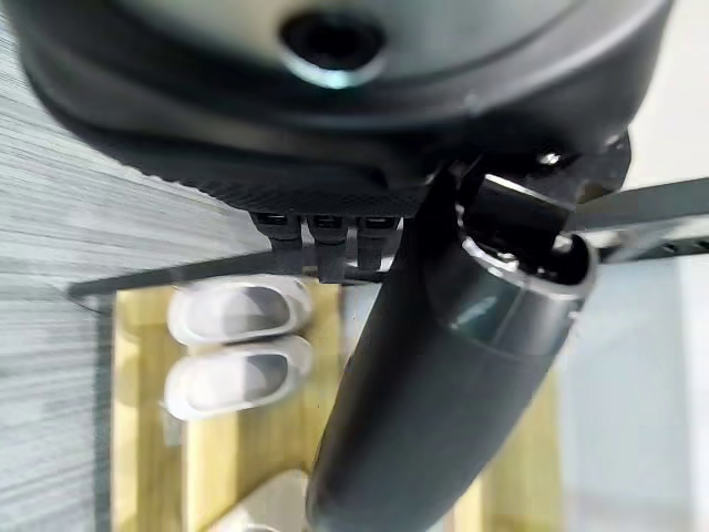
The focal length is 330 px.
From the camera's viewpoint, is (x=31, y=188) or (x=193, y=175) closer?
(x=193, y=175)

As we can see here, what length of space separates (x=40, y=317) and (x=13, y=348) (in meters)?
0.055

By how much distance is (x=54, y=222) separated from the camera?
55.0 cm

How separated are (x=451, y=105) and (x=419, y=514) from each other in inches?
3.19

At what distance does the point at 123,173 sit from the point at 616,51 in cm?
78.8

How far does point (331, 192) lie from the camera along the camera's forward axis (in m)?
0.070

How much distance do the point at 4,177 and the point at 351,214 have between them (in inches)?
27.80

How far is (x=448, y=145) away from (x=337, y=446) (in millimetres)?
67

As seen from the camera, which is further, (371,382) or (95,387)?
(95,387)

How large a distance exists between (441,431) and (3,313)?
71.3 cm

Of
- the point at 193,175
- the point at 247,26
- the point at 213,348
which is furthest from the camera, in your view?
the point at 213,348

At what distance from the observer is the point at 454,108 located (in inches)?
1.82

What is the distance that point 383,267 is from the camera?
17.3 cm

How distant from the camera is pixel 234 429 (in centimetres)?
48.3

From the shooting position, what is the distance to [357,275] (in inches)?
7.42

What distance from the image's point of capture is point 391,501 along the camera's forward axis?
72mm

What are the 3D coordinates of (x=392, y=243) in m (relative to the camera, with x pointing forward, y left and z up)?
(0.147, -0.010, 0.015)

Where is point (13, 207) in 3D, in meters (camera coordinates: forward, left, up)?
(0.511, 0.551, 0.109)

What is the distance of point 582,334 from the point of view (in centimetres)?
46.1

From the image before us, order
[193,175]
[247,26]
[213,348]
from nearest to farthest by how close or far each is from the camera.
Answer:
1. [247,26]
2. [193,175]
3. [213,348]

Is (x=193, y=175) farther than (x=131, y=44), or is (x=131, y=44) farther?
(x=193, y=175)

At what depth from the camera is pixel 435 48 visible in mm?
41

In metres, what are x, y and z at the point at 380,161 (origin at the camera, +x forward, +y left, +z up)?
(0.056, -0.002, 0.020)
